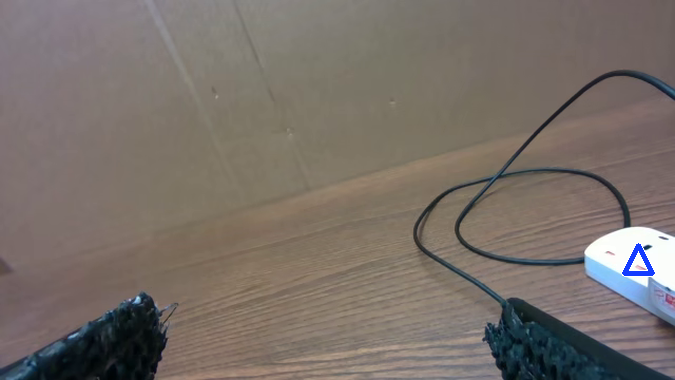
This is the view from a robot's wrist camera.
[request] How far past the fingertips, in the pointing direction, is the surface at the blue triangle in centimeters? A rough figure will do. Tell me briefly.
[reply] Approx. 14 centimetres.
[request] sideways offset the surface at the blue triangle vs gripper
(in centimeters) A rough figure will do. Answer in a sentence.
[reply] It comes to 23 centimetres right.
